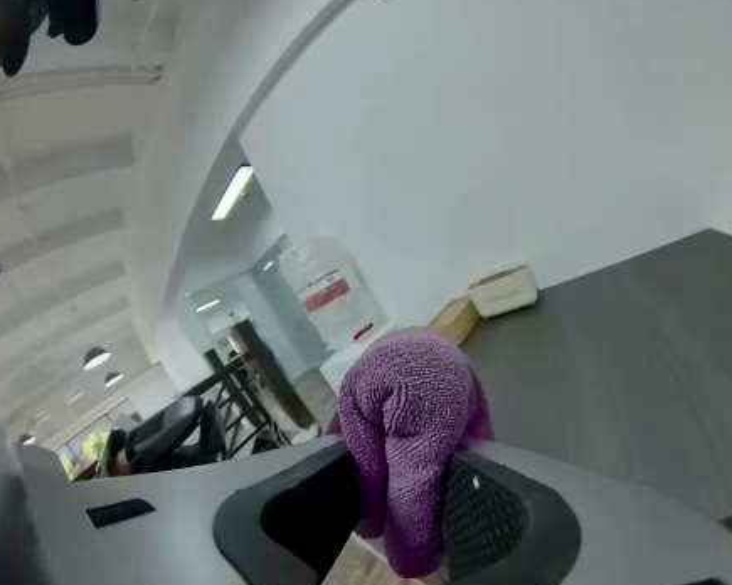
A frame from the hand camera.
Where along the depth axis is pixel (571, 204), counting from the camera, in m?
I'd say 0.625 meters.

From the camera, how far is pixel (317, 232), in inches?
That's 46.9 inches.

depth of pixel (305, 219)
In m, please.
About 1.203 meters from the camera.

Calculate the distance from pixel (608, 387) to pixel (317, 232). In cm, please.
I'd say 118.0 centimeters.

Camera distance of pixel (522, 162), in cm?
66.6 centimeters from the camera.

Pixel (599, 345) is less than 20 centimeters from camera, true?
No.

